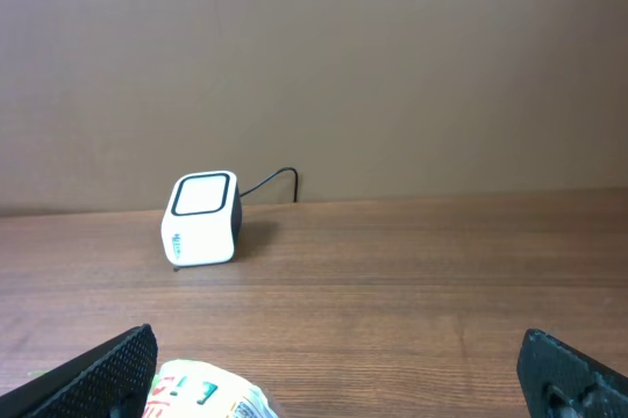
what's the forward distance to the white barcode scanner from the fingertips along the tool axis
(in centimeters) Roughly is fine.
~35 centimeters

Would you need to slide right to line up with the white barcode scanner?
no

